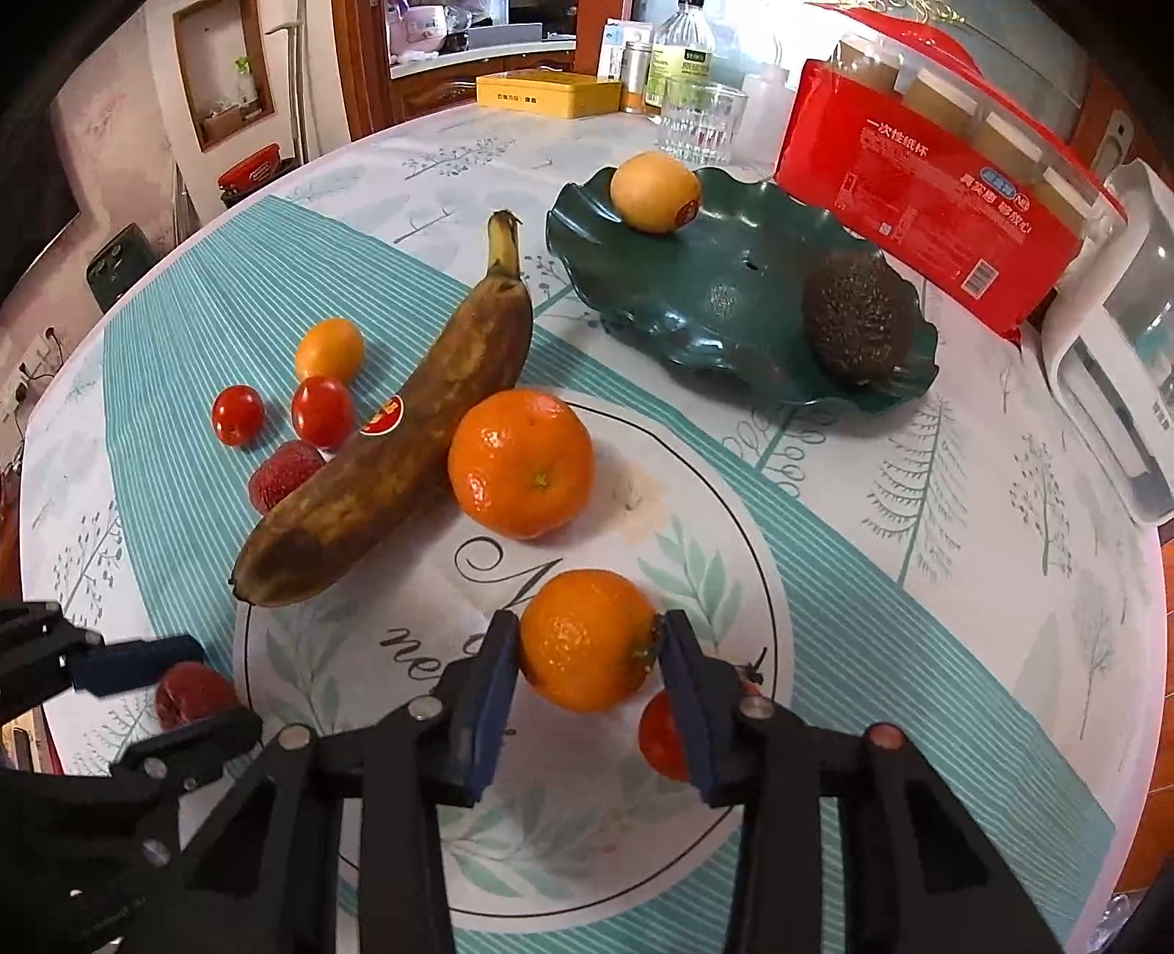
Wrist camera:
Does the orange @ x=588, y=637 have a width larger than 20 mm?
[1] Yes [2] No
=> 1
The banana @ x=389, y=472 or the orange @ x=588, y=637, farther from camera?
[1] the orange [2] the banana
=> 2
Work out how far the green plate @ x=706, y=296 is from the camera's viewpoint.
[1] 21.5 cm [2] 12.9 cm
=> 1
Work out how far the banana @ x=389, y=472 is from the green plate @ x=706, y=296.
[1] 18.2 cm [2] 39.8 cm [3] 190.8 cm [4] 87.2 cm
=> 1
